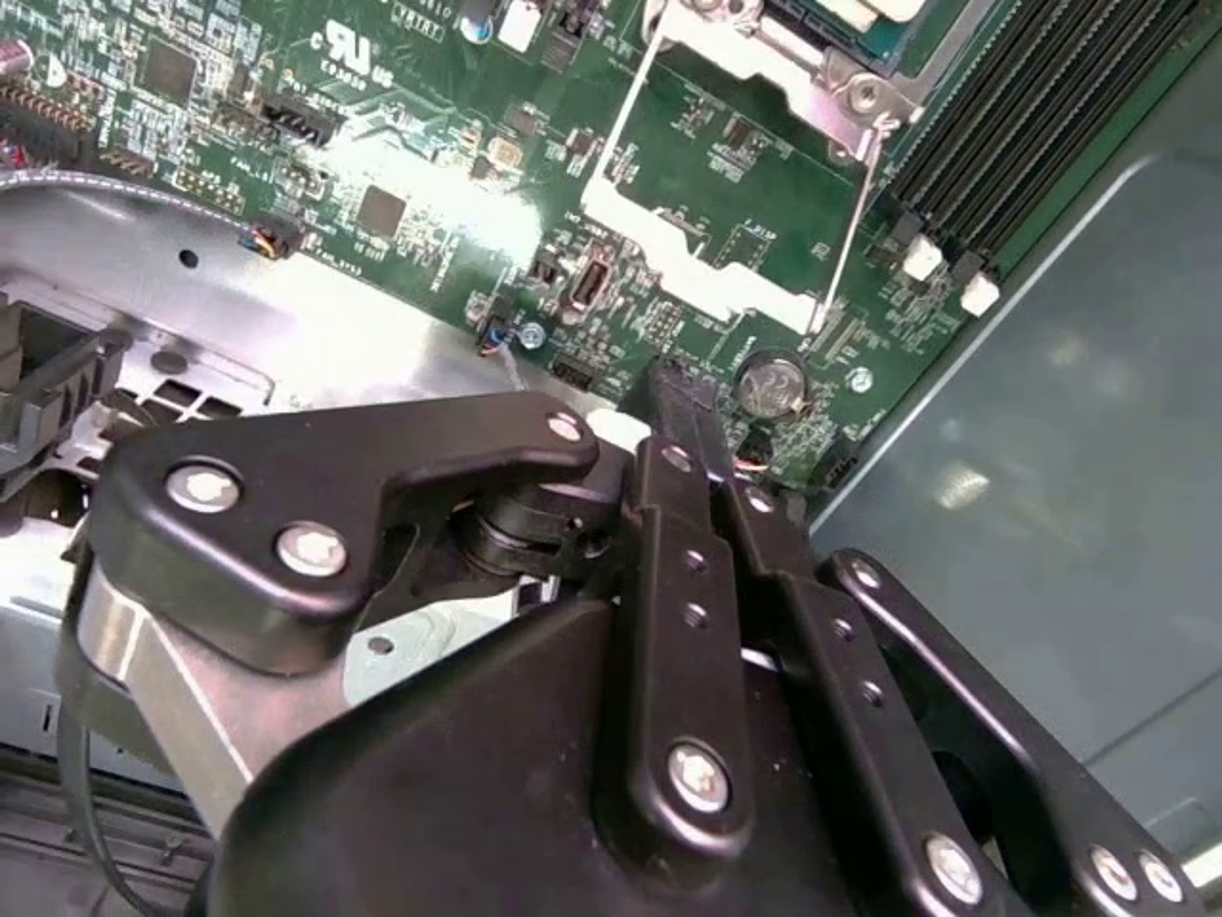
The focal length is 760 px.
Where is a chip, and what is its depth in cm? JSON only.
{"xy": [167, 67], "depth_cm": 18.4}
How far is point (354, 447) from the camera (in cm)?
8.9
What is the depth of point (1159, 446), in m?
0.154
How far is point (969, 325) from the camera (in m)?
0.222
